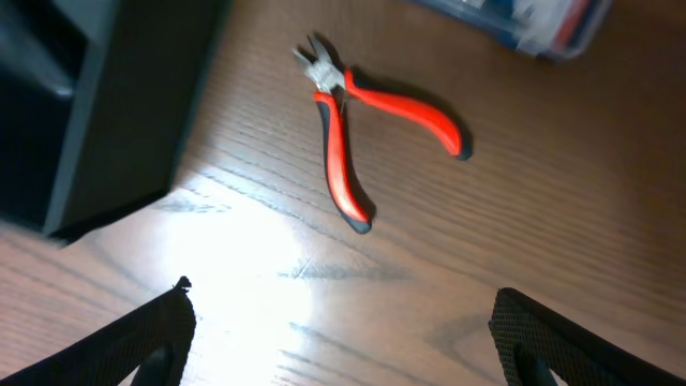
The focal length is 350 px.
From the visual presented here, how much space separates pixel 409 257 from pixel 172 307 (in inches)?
6.02

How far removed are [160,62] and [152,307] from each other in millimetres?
110

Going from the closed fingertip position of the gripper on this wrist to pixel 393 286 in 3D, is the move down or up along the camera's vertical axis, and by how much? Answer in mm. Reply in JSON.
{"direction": "down", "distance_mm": 24}

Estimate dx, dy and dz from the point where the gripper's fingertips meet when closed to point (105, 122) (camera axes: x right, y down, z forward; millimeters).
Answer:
(-86, -60, 32)

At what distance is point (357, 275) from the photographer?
214 mm

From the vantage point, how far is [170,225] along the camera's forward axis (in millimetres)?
209

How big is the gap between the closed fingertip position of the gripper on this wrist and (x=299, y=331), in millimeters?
142

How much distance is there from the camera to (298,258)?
0.212 meters

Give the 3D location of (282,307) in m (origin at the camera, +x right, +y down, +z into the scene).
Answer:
(-0.036, 0.073, 0.220)

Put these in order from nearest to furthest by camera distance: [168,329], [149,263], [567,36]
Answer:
[168,329] < [567,36] < [149,263]

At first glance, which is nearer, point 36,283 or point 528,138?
point 528,138

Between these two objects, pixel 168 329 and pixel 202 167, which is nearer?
pixel 168 329

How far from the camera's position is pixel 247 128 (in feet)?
0.642

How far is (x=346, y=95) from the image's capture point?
0.625 ft

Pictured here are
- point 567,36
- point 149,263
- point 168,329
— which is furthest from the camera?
point 149,263

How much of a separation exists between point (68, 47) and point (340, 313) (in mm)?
211

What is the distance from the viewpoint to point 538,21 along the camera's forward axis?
7.07 inches

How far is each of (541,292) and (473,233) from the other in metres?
0.060

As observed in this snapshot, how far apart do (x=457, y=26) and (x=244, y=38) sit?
113mm

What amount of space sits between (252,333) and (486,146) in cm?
18.4

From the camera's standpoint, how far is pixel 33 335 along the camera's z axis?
0.743 ft

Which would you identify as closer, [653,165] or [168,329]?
[168,329]

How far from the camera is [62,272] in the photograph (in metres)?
0.216

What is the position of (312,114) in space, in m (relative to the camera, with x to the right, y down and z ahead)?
(-0.015, -0.043, 0.194)

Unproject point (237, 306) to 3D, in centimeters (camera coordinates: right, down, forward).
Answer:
(-6.5, 7.3, 22.0)

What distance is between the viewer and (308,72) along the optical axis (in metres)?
0.184

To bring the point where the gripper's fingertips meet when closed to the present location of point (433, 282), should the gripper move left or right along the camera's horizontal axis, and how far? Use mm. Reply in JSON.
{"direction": "right", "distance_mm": 58}
